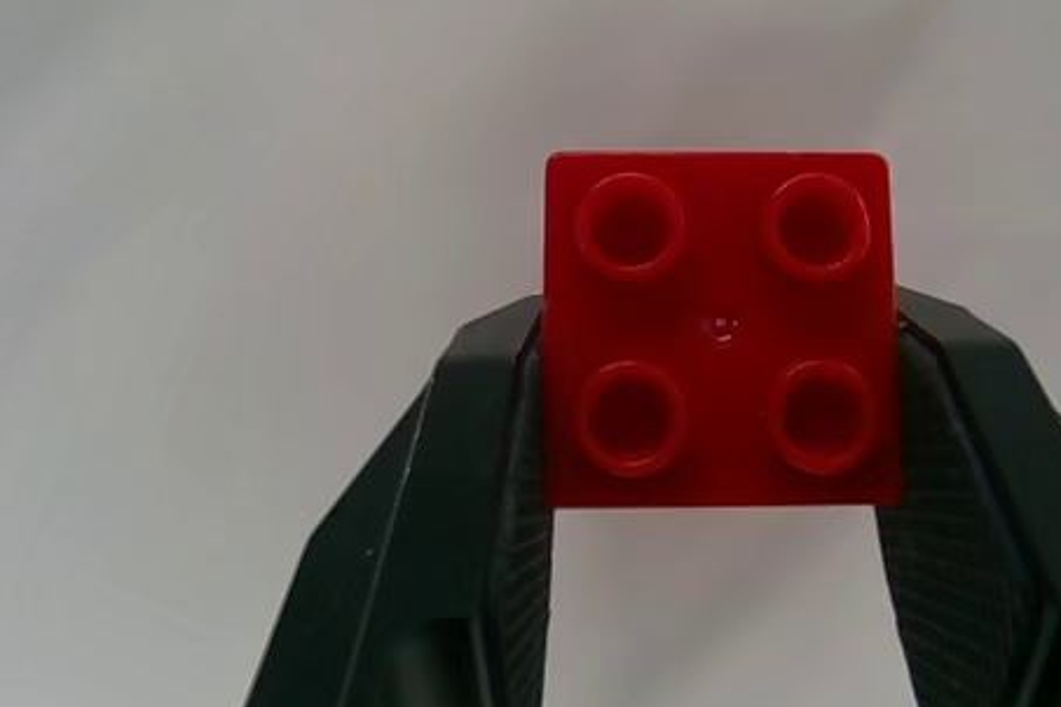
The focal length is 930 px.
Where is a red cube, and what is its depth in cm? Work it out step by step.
Pixel: (717, 338)
Endpoints: (718, 153), (722, 504)
Apparent size = √((722 − 718)² + (504 − 153)²) = 351 px
True size ≈ 3.1 cm
Distance = focal length × true size ÷ apparent size = 930 × 3.1 ÷ 351 = 8.2 cm
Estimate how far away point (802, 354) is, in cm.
8.1
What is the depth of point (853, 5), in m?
0.128
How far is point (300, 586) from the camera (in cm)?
6.1
